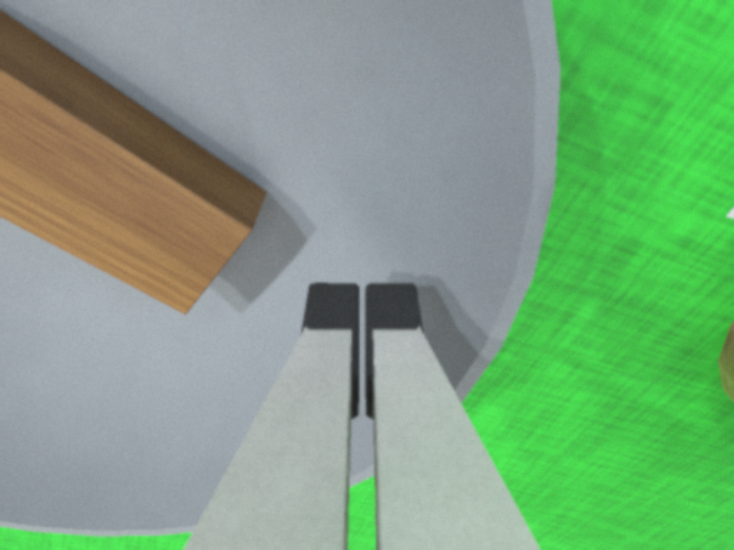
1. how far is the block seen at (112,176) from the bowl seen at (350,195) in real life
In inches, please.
about 2.0 inches
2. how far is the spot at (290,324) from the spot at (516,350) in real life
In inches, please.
about 3.1 inches
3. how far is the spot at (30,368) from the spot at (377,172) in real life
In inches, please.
about 4.5 inches
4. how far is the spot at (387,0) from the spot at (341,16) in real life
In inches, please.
about 0.5 inches
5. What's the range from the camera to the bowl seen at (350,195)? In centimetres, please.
about 11.0 centimetres
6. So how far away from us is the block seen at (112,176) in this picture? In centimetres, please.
about 9.6 centimetres
